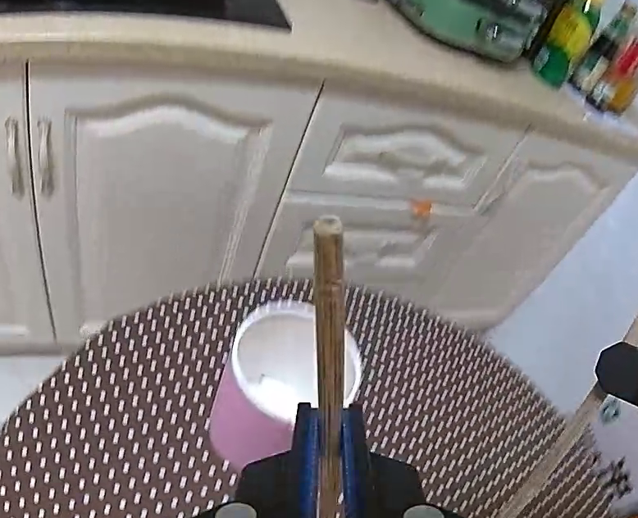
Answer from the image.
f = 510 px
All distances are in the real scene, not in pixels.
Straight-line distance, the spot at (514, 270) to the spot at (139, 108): 0.969 meters.
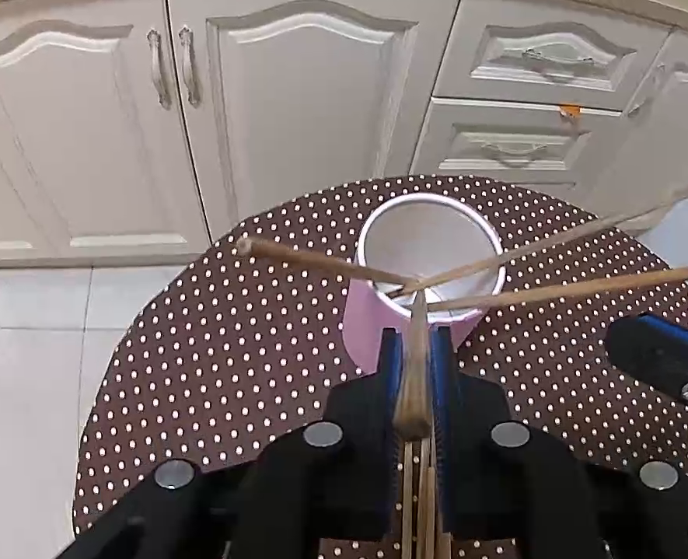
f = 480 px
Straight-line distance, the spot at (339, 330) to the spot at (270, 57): 0.465 meters.
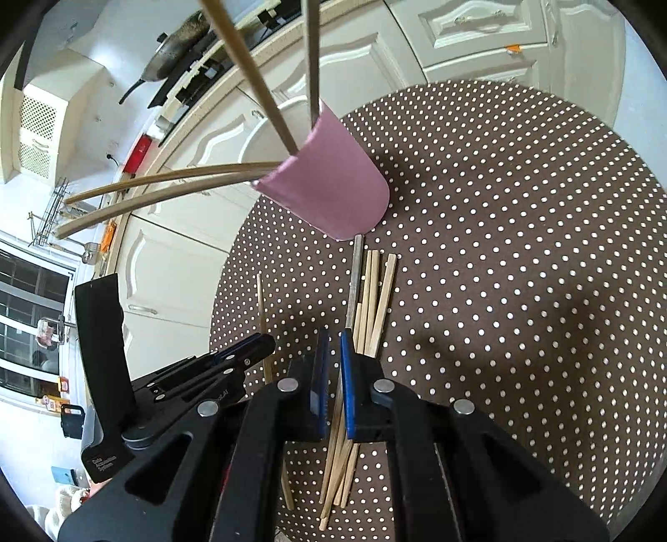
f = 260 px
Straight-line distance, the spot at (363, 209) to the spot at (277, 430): 0.173 meters.
